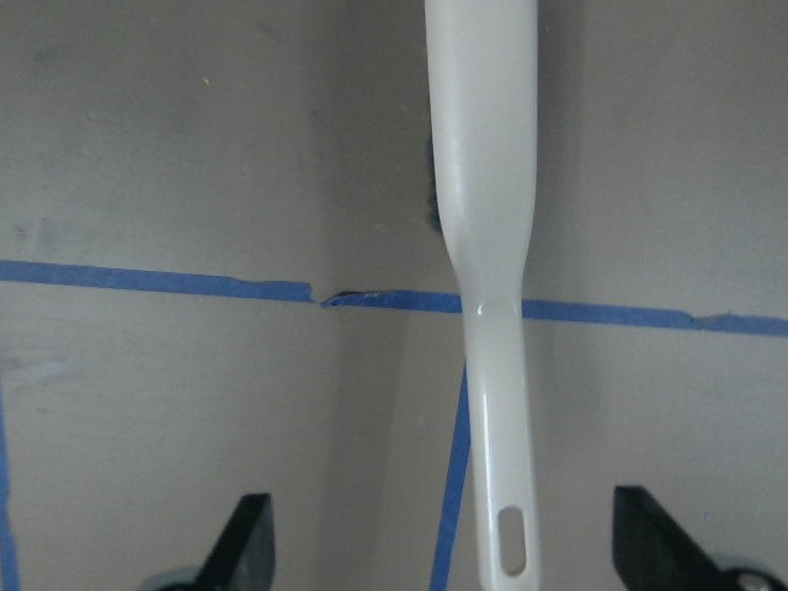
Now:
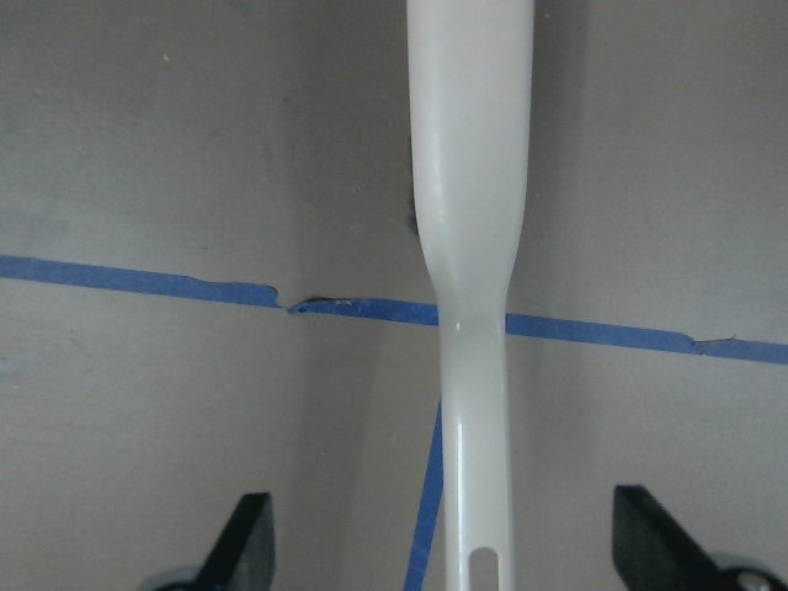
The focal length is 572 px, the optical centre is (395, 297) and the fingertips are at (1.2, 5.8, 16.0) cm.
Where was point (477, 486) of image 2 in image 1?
[506, 450]
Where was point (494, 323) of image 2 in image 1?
[514, 305]
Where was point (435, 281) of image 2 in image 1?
[460, 270]
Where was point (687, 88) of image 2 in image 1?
[678, 86]
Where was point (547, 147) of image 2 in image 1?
[551, 145]
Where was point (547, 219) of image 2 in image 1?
[553, 212]
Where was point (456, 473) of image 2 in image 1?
[482, 442]
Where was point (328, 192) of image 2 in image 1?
[354, 195]
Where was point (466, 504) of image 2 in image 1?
[493, 467]
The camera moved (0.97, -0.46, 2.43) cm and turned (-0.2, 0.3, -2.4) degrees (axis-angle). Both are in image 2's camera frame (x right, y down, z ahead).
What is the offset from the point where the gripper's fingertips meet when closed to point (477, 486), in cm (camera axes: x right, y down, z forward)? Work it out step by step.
Match in image 1: (506, 450)
Lens distortion: small
Without the rotation = (506, 450) rotated by (0.2, -0.3, 2.4) degrees = (496, 452)
Parallax in y = 452 − 486 = -34 px
Pixels from centre = 452 − 297 = 155 px
Depth = (focal length × move down − pixels from centre × move ahead) ÷ parallax = (572 × (-0.46) − 155 × 2.43) ÷ (-34) = (-263.12 − 376.65) ÷ (-34) = -639.77 ÷ (-34) = 18.8 cm
Right of the camera = (x − centre x) × depth ÷ focal length = (477 − 395) × 18.8 ÷ 572 = 2.7 cm
Down from the camera = (y − centre y) × depth ÷ focal length = (486 − 297) × 18.8 ÷ 572 = 6.2 cm
Offset = (right, down, depth) − fingertips = (2.7, 6.2, 18.8) − (1.2, 5.8, 16.0) = (1.5, 0.4, 2.8) cm
Between the fingers? no
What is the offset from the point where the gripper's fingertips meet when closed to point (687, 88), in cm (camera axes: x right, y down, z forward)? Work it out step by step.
Match in image 1: (678, 86)
Lens distortion: small
Without the rotation = (678, 86) rotated by (0.2, -0.3, 2.4) degrees = (683, 96)
Parallax in y = 96 − 88 = 8 px, too small to triangulate
Estimated depth ≈ 22.9 cm
Right of the camera = (x − centre x) × depth ÷ focal length = (687 − 395) × 22.9 ÷ 572 = 11.7 cm
Down from the camera = (y − centre y) × depth ÷ focal length = (88 − 297) × 22.9 ÷ 572 = -8.4 cm
Offset = (right, down, depth) − fingertips = (11.7, -8.4, 22.9) − (1.2, 5.8, 16.0) = (10.5, -14.2, 6.9) cm
Between the fingers? no
